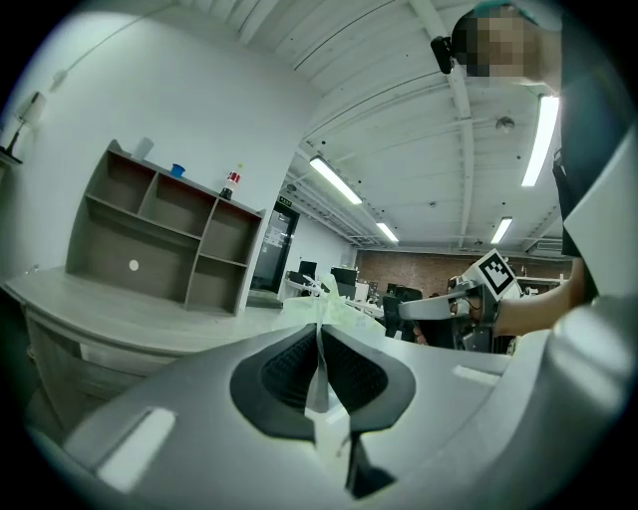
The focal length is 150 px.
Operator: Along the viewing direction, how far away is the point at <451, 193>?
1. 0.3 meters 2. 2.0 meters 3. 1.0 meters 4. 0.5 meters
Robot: 2. 2.0 meters
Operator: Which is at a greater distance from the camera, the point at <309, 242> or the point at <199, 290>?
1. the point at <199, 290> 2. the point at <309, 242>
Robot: 2. the point at <309, 242>
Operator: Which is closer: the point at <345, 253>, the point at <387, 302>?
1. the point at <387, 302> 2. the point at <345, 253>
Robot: 1. the point at <387, 302>
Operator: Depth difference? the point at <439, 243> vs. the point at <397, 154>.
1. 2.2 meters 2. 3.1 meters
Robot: 1. 2.2 meters
